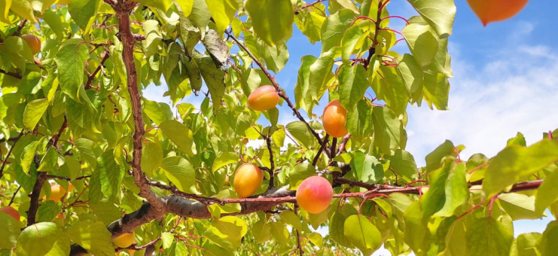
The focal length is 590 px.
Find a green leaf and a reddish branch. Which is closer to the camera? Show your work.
Green leaf: pixel (72, 67), depth ~ 71.1 cm
Reddish branch: pixel (275, 85), depth ~ 94.8 cm
Depths: 71.1 < 94.8
Answer: green leaf
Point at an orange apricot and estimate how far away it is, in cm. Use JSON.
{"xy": [335, 119], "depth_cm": 73.4}
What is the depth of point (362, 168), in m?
0.749
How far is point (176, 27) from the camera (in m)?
0.677
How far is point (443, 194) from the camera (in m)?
0.523
